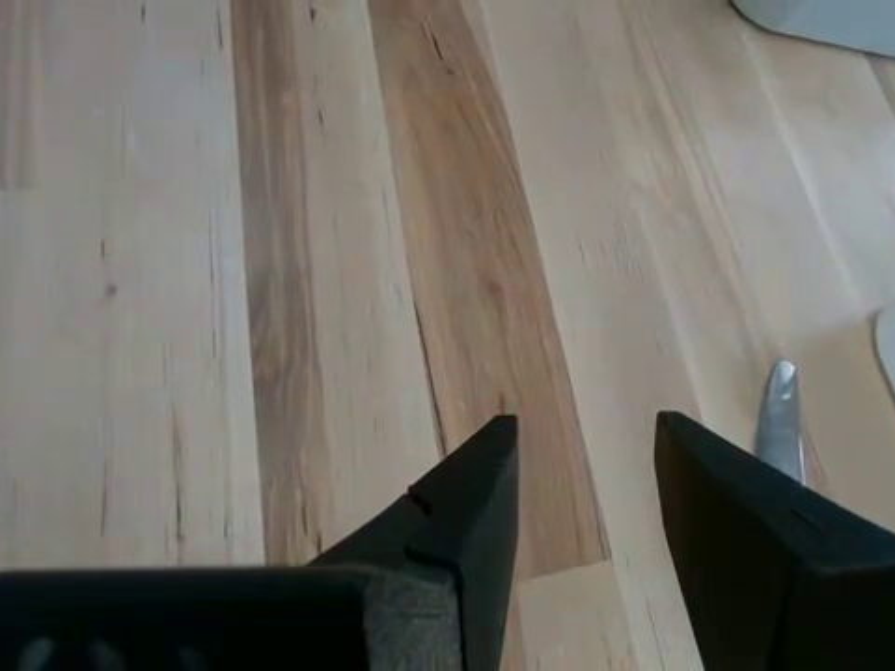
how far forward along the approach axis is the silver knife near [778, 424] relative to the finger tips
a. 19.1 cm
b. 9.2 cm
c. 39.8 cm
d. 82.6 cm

b

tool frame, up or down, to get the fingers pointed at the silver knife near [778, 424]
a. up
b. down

b

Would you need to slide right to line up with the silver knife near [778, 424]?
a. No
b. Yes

b

